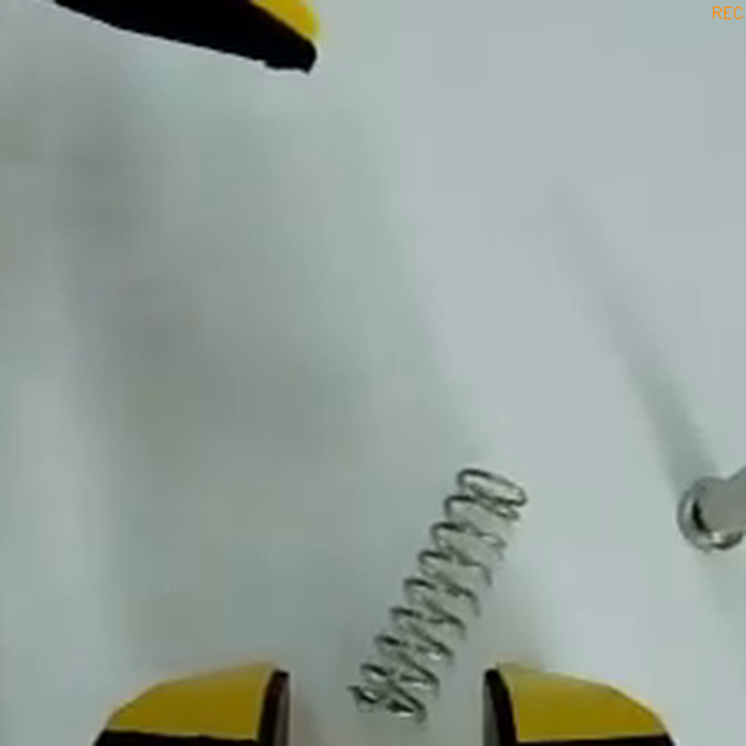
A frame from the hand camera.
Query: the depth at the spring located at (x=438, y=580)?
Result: 14.2 cm
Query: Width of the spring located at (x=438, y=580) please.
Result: 1.7 cm
